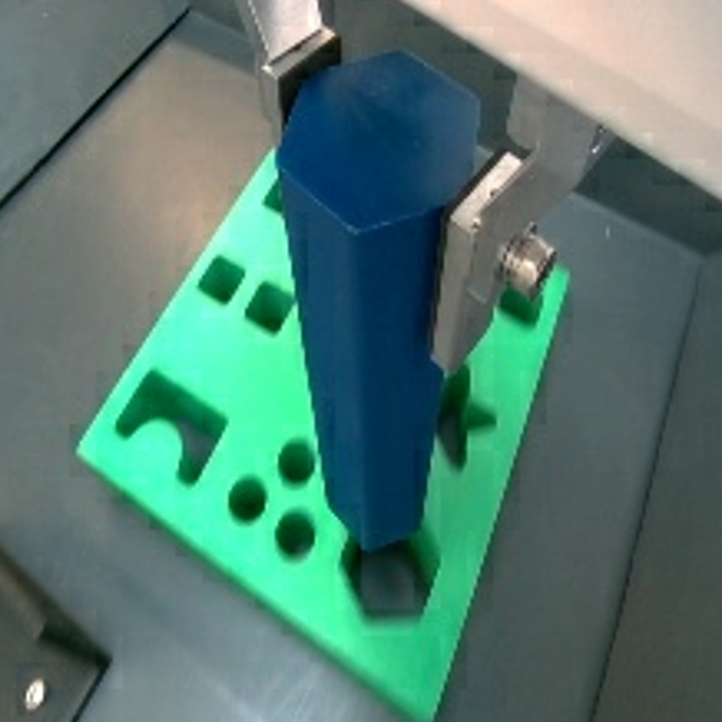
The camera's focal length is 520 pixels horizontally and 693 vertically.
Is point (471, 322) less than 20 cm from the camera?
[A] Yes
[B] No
A
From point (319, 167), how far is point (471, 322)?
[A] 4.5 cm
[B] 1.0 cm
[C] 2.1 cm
A
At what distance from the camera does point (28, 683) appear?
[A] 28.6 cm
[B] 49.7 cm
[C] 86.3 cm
A
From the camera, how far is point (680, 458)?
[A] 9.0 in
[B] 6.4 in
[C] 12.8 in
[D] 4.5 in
C
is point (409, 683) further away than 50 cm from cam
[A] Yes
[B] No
B
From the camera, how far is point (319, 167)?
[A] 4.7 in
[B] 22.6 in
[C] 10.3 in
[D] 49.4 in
A
